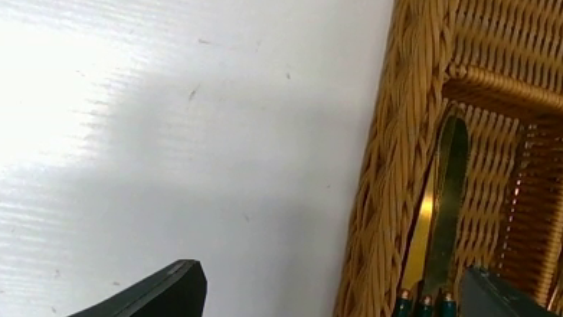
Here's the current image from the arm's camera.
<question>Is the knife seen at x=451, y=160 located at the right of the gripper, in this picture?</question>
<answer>Yep</answer>
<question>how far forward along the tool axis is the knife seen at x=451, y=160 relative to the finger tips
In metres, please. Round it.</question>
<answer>Around 0.15 metres</answer>
